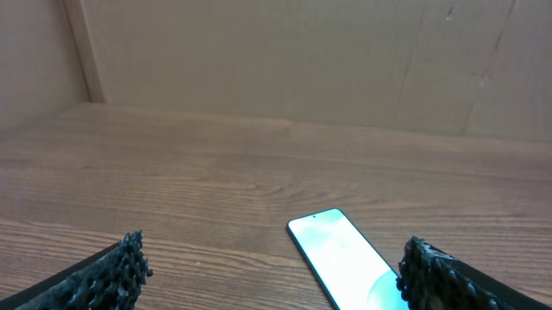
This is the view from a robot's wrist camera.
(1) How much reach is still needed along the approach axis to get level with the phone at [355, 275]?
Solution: 12.5 cm.
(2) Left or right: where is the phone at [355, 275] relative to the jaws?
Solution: Right.
